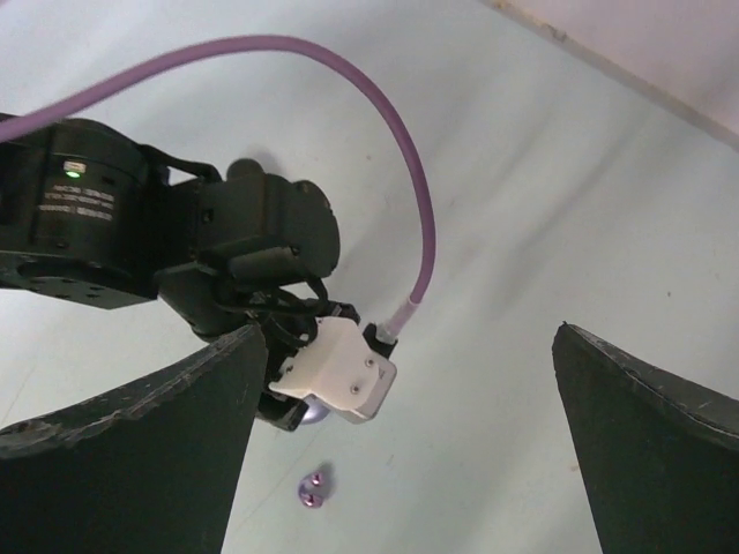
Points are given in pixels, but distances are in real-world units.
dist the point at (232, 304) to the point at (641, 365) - 0.24 m.
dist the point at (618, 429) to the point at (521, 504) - 0.36 m.
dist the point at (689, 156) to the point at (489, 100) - 0.22 m.
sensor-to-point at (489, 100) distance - 0.55 m.
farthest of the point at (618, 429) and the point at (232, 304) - The point at (232, 304).
